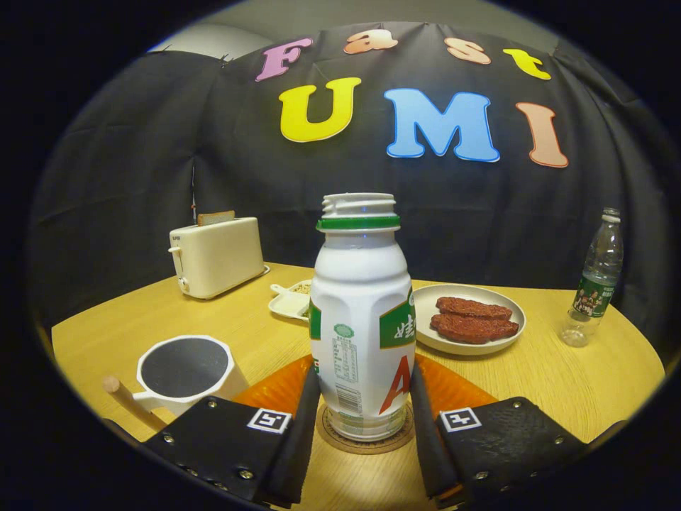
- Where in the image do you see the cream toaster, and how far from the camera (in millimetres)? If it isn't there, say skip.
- (217, 255), 510 mm
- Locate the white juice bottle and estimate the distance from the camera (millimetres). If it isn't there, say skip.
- (362, 313), 89 mm
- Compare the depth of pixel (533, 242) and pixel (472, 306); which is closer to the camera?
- pixel (472, 306)
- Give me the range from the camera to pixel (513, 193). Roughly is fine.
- 543 mm
